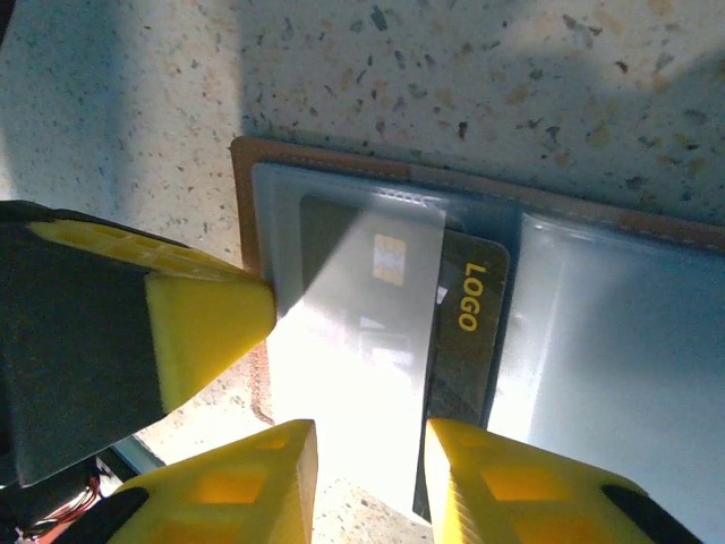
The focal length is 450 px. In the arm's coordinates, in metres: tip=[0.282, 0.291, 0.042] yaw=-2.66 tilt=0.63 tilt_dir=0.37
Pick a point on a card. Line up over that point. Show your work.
Card: pixel (470, 329)
Where the gripper would land: (421, 390)
Offset right in the image ~ 0.011 m
Offset up in the image ~ 0.021 m
Image right, in the arm's axes = (cos(yaw), sin(yaw)) = (cos(-2.66), sin(-2.66)) = (-0.886, -0.463)
Image up, in the arm's axes = (-sin(yaw), cos(yaw)) = (0.463, -0.886)
Move = offset right * image right + offset up * image up = 0.011 * (-0.886, -0.463) + 0.021 * (0.463, -0.886) = (0.000, -0.024) m
Goal = tip + move = (0.282, 0.291) + (0.000, -0.024) = (0.282, 0.267) m
Length of the move = sqrt(0.000**2 + (-0.024)**2) = 0.024 m
Lined up before moving (within 0.02 m)? 0.024 >= 0.02, so no
